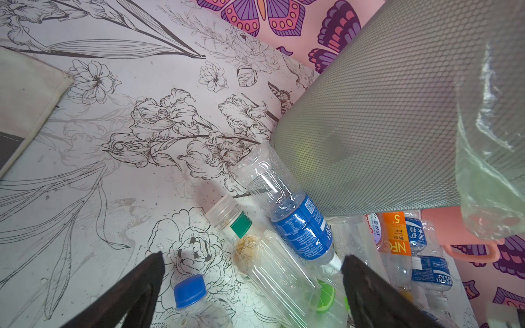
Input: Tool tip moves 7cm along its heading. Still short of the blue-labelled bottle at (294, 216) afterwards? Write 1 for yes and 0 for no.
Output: 1
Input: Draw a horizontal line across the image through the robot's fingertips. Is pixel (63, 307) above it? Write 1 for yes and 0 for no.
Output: 0.
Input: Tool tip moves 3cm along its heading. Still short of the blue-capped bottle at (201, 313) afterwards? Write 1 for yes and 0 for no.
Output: 1
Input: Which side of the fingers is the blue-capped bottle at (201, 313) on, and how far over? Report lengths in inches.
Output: Roughly 2.4in left for the blue-capped bottle at (201, 313).
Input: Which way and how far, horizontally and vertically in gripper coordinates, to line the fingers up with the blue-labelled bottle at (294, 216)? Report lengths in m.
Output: You'd move 0.055m right and 0.087m down.
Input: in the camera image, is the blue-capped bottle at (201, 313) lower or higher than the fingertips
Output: The blue-capped bottle at (201, 313) is lower in the camera image.
